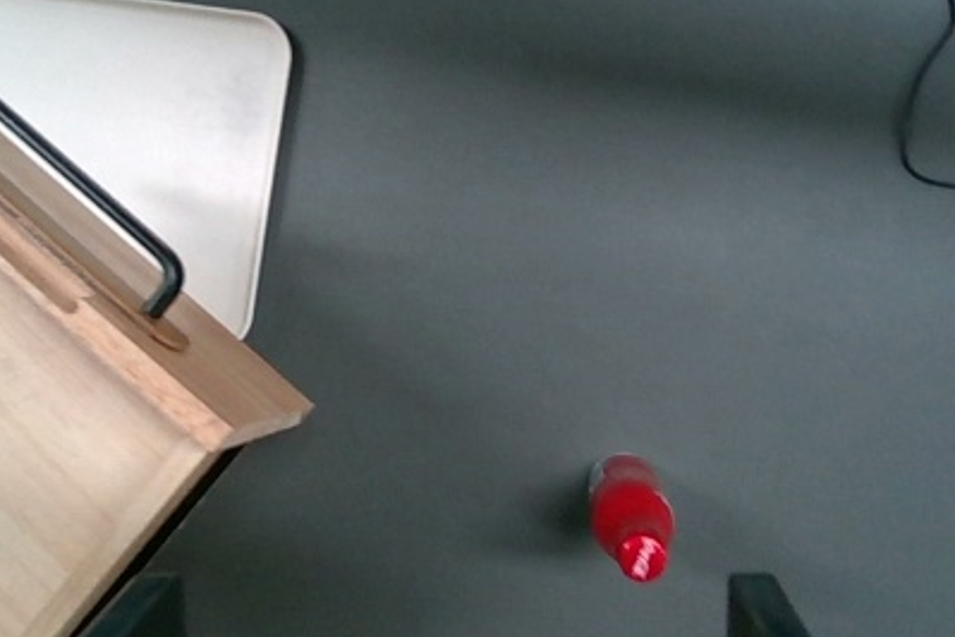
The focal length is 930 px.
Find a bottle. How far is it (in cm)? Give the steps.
Pixel: (628, 508)
Edges: (592, 518), (673, 518)
Size in the image = 673 - 592 = 81 px
Physical size ≈ 5.1 cm
Depth = focal length * physical size / size in the image = 930 * 5.1 / 81 = 58.6 cm
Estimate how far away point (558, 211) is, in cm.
70.6
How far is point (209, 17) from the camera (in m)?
0.721
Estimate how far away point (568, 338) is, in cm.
70.5
